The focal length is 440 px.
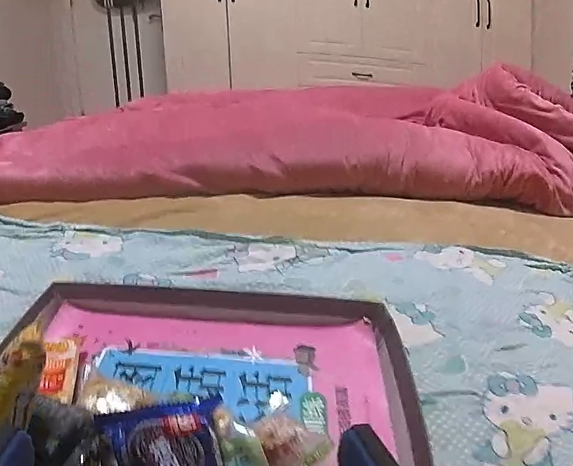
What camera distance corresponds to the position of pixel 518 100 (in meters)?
0.917

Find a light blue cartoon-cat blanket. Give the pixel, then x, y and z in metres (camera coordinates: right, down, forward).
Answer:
(552,404), at (0.231, 0.125, 0.299)

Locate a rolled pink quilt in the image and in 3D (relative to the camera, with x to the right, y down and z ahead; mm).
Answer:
(301, 153), at (28, -130, 717)

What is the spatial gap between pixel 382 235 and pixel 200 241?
0.241m

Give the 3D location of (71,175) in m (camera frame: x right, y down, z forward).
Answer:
(-0.338, -0.103, 0.645)

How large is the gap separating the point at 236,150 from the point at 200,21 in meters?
2.137

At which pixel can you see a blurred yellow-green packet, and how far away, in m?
(11, 390), 0.178 m

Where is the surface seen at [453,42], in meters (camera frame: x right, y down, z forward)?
(1.114, -1.239, 2.513)

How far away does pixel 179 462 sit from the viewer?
0.201 meters

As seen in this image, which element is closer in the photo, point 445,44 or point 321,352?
point 321,352

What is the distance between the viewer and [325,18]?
247.1cm

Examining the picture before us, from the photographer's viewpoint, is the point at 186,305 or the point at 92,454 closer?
the point at 92,454

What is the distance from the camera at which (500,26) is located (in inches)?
96.17

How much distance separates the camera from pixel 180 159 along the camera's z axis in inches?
26.80

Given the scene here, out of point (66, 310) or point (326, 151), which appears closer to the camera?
point (66, 310)

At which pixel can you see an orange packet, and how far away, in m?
(59, 368), 0.270 m

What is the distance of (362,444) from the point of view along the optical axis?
10.2 cm

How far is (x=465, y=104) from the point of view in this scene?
101.2 centimetres

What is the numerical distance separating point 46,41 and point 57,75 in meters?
0.317

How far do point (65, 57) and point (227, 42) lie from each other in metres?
1.438

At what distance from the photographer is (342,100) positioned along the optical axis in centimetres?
128.3
